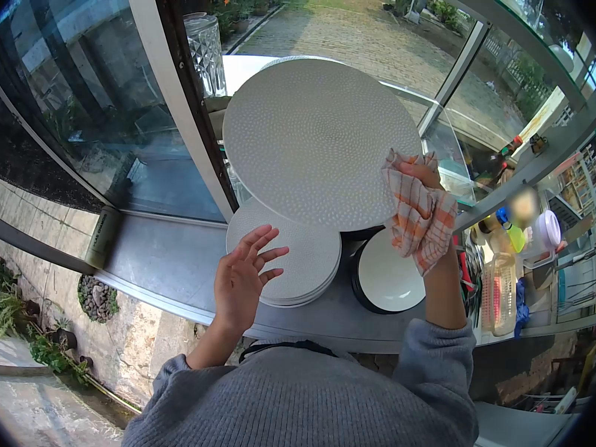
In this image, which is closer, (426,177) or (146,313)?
(426,177)

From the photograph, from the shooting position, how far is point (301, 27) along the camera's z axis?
13.104 ft

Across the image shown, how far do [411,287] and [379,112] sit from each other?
329 millimetres

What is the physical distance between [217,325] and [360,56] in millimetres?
4666

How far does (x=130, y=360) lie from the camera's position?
49.86 inches

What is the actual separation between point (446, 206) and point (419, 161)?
62 mm

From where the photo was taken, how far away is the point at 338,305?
499 mm

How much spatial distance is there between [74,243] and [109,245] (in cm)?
243.6

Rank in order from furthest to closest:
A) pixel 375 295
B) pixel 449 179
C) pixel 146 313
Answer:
pixel 146 313
pixel 449 179
pixel 375 295

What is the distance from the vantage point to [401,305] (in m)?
0.39

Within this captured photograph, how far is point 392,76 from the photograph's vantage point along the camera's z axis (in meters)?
3.24

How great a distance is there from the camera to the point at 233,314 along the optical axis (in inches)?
9.73

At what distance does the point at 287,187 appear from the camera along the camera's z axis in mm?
194

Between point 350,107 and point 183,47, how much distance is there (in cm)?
18.5

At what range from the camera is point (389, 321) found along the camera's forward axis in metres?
0.50

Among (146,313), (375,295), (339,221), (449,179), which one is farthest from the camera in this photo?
(146,313)

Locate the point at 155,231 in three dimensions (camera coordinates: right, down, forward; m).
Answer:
(-0.369, 0.023, 0.513)

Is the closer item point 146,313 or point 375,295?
point 375,295

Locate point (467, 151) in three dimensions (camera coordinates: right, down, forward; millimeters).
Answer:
(526, -215, 541)

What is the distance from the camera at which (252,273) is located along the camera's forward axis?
0.30 metres

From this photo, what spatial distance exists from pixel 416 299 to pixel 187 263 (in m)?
0.51

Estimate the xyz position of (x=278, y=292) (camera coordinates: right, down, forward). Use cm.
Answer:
(-3.3, 12.1, 38.8)

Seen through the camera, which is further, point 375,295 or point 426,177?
point 375,295
